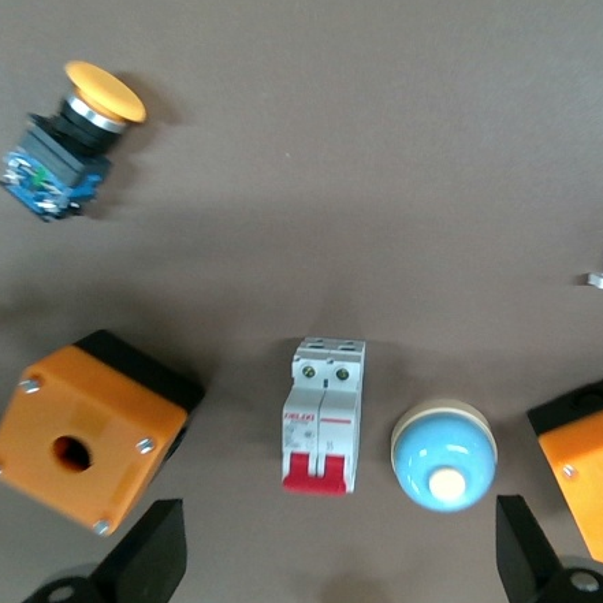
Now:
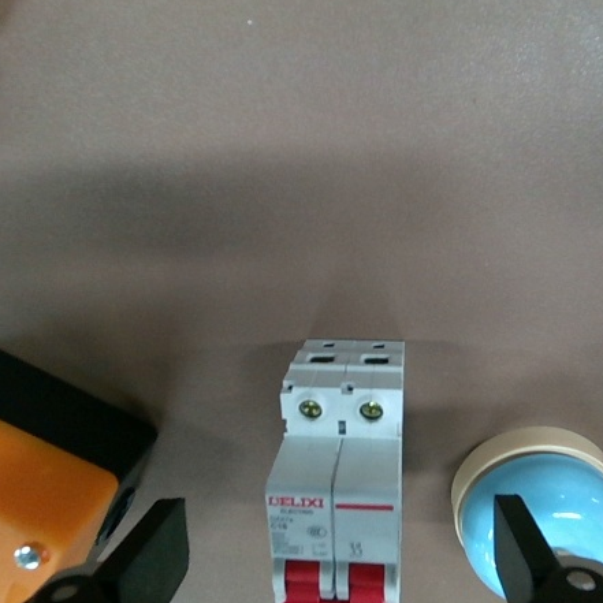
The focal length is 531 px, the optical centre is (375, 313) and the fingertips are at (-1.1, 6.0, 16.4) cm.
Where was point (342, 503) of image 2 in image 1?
[324, 418]
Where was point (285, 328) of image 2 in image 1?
[293, 329]
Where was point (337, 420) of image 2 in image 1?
[323, 379]
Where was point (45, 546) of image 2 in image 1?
[156, 439]
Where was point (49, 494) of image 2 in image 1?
[154, 414]
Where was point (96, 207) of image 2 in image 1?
[188, 235]
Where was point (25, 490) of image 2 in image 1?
[141, 410]
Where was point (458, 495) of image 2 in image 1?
[394, 439]
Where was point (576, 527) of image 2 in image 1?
[462, 456]
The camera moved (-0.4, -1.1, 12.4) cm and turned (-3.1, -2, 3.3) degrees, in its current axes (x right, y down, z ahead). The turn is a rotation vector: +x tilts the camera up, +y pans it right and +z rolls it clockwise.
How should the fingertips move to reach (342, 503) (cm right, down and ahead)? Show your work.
In image 1: (324, 418)
Lens distortion: small
With the camera's turn undone = (324, 418) rotated by (3.1, 2, -3.3) degrees = (348, 390)
Shift in y = 390 - 503 = -113 px
Pixels from centre = 390 - 313 = 77 px
Depth = (focal length · move down - pixels from centre · move ahead) / shift = (531 · (-1.1) - 77 · 12.4) / (-113) = (-584.1 - 954.8) / (-113) = -1538.9 / (-113) = 13.6 cm
Right of the camera = (x - centre x) · depth / focal length = (342 - 375) · 13.6 / 531 = -0.8 cm
Down from the camera = (y - centre y) · depth / focal length = (503 - 313) · 13.6 / 531 = 4.9 cm
Offset = (right, down, depth) - fingertips = (-0.8, 4.9, 13.6) - (-1.1, 6.0, 16.4) = (0.3, -1.1, -2.8) cm
Between the fingers? maybe
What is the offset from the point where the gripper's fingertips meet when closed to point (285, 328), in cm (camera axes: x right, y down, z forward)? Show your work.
In image 1: (293, 329)
Lens distortion: small, but the parallax is too slight for a reliable depth
Depth by eye ≈ 19.1 cm
Right of the camera = (x - centre x) · depth / focal length = (285 - 375) · 19.1 / 531 = -3.2 cm
Down from the camera = (y - centre y) · depth / focal length = (328 - 313) · 19.1 / 531 = 0.5 cm
Offset = (right, down, depth) - fingertips = (-3.2, 0.5, 19.1) - (-1.1, 6.0, 16.4) = (-2.1, -5.5, 2.7) cm
Between the fingers? no
